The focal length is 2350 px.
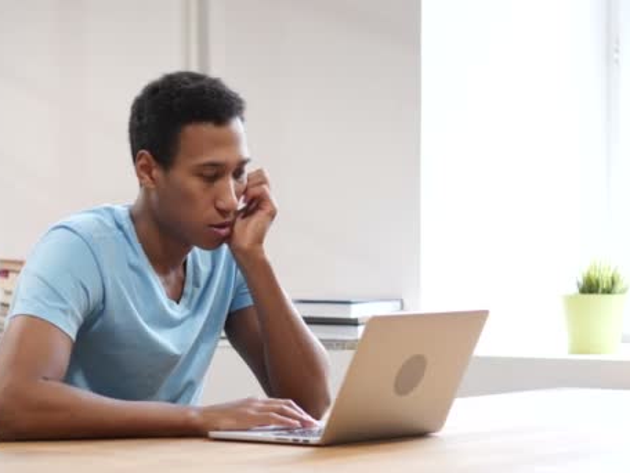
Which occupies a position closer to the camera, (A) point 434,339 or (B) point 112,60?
(A) point 434,339

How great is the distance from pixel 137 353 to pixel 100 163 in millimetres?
2493

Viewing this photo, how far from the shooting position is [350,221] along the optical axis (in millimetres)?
5693

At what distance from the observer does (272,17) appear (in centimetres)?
581

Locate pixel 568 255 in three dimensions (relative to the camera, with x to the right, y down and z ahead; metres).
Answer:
(0.65, 0.05, 5.99)

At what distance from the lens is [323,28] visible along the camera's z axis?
5.72m

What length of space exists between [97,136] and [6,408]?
9.84ft

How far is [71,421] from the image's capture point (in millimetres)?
3323

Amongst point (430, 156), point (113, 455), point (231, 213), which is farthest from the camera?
point (430, 156)

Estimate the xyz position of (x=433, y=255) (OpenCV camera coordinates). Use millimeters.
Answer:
(281, 44, 5589)

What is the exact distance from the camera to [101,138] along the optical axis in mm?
6297

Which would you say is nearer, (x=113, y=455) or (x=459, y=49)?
(x=113, y=455)

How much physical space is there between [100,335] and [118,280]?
0.10 metres

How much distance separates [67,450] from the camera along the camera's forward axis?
3.09 metres

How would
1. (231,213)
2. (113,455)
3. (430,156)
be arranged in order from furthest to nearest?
(430,156)
(231,213)
(113,455)

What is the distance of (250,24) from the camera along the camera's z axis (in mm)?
5874

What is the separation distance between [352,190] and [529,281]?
54 centimetres

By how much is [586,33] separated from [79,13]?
1.38 m

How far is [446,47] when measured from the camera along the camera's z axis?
222 inches

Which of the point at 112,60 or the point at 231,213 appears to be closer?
the point at 231,213

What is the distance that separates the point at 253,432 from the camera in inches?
128

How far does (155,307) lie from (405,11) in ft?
6.02

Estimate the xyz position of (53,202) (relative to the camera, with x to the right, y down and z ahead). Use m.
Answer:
(-0.72, -0.09, 6.42)
